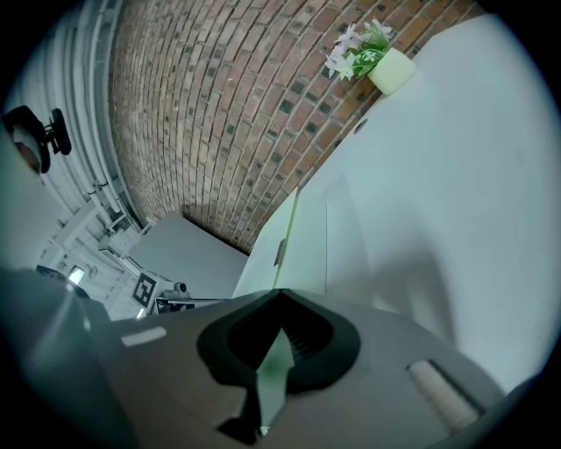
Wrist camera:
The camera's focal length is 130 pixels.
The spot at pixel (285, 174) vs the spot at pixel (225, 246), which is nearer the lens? the spot at pixel (285, 174)
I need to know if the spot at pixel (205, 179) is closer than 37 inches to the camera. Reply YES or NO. YES
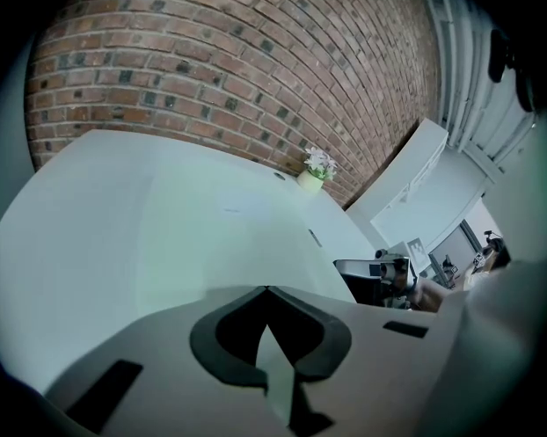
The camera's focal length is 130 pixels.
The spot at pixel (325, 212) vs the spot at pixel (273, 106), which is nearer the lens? the spot at pixel (273, 106)
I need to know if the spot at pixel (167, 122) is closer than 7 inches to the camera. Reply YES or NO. NO
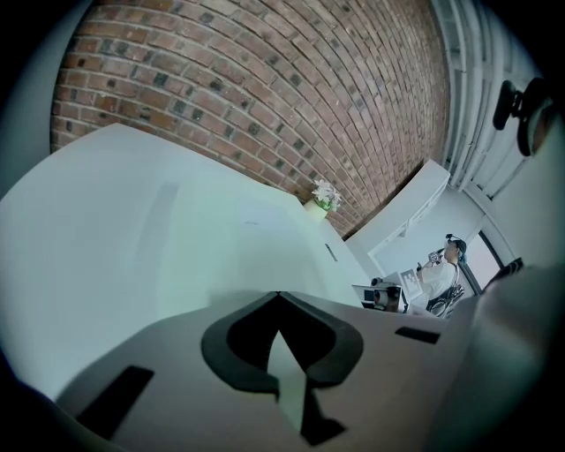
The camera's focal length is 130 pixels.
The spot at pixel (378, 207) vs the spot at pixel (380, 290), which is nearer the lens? the spot at pixel (380, 290)
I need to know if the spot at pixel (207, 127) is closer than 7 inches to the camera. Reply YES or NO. NO
